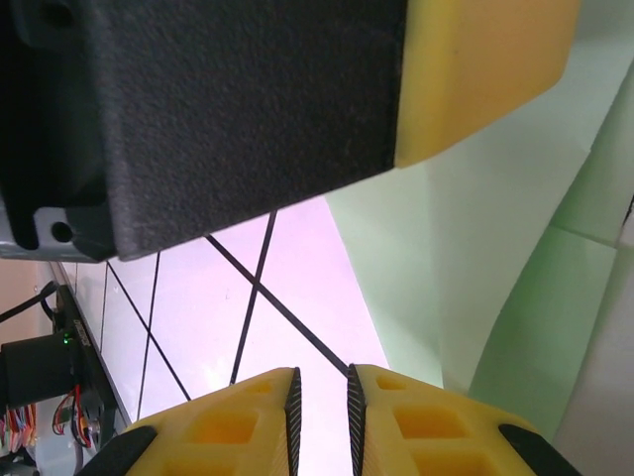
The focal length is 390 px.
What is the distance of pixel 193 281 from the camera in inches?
8.27

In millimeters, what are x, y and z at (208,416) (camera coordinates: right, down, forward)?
(-19, 31, 70)

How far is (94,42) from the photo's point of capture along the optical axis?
3.2 cm

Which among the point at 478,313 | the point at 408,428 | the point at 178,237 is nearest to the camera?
the point at 178,237

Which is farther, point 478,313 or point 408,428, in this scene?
point 478,313

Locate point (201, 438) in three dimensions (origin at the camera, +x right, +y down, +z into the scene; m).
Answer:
(-0.020, 0.034, 0.068)

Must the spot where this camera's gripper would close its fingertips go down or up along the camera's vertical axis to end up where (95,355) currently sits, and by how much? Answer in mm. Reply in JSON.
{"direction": "down", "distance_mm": 75}

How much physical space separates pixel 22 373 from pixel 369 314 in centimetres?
37.6

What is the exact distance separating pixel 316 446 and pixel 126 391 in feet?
0.766

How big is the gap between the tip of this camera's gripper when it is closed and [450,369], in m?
0.034

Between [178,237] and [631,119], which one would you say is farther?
[631,119]

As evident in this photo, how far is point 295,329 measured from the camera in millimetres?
149

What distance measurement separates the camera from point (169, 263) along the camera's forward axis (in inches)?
9.14

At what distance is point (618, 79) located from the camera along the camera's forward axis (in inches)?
2.87

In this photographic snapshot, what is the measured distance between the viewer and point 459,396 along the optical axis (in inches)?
2.84

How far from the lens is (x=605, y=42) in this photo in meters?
0.074

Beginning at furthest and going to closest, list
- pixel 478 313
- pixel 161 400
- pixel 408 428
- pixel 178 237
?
pixel 161 400
pixel 478 313
pixel 408 428
pixel 178 237

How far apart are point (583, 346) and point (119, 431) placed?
375mm

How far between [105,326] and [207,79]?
373 mm

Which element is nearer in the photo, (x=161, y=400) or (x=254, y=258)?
(x=254, y=258)

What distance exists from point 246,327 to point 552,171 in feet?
0.439

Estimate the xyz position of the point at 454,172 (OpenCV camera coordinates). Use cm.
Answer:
(3.5, -1.8, 9.8)

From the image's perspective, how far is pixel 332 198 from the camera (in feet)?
0.427

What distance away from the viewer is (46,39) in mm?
44

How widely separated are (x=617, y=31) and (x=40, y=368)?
45.4 centimetres

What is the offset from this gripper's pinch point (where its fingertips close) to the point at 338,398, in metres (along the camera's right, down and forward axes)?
(0.005, 0.019, 0.041)

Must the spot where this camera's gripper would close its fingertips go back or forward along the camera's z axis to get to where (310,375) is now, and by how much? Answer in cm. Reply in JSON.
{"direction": "forward", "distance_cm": 5.1}
